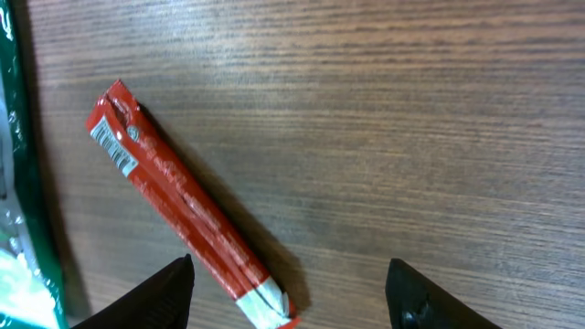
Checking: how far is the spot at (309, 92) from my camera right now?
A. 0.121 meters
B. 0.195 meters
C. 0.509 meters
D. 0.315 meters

A

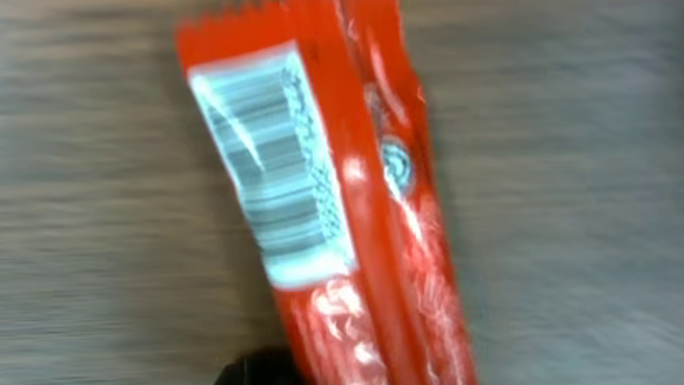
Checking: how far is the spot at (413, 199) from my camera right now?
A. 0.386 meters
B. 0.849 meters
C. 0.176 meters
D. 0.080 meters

D

